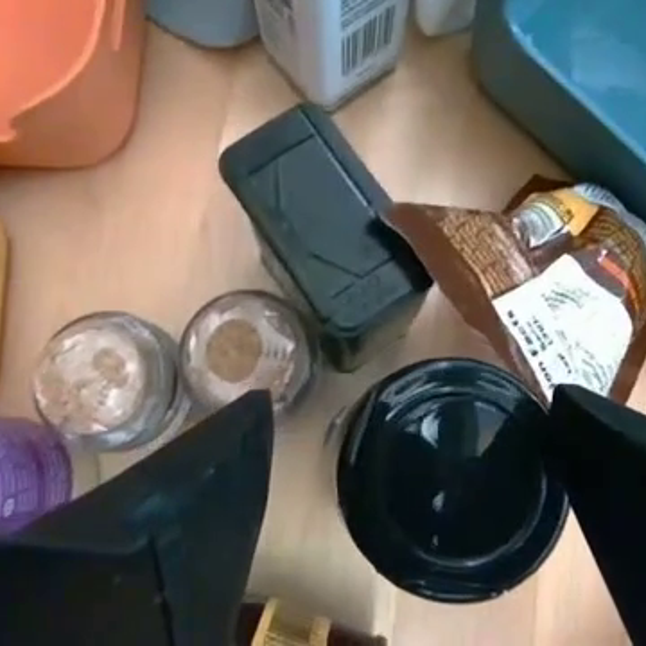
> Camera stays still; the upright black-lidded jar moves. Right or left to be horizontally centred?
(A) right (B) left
B
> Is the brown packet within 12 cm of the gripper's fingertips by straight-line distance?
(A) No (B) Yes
B
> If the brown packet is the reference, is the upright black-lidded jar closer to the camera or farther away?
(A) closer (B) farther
A
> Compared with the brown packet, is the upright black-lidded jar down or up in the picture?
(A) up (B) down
B
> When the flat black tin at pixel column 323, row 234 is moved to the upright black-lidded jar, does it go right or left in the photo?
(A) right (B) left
A
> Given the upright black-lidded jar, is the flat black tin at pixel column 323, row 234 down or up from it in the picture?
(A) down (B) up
B
